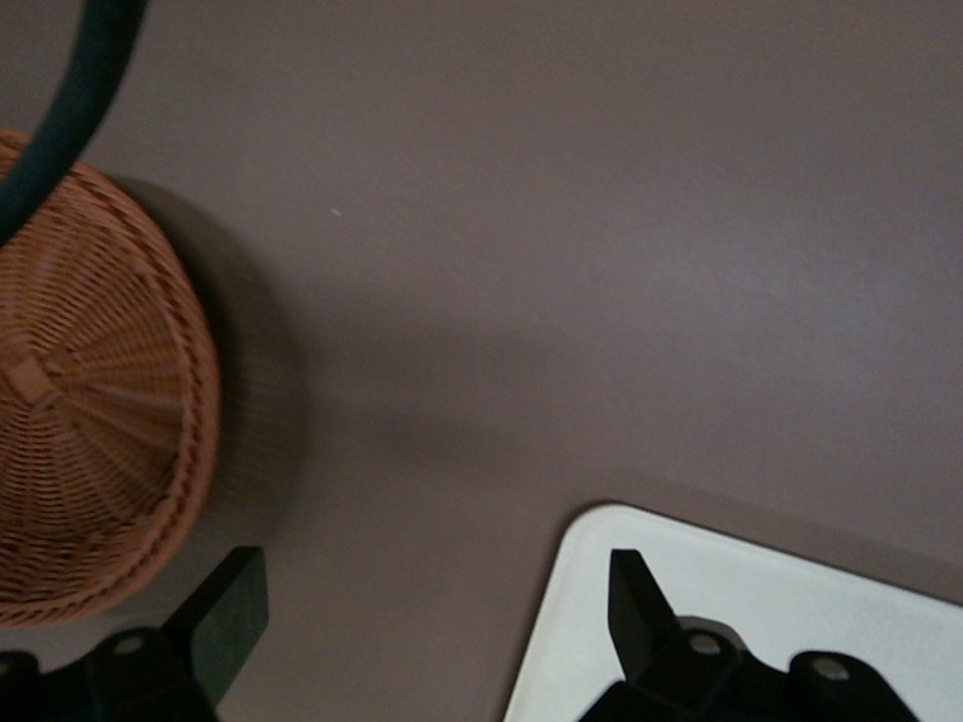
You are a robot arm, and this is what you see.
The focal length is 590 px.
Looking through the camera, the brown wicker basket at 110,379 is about 14.3 inches away.
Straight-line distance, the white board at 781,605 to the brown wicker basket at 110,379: 17.2 inches.
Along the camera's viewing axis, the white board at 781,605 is 13.8 inches out.
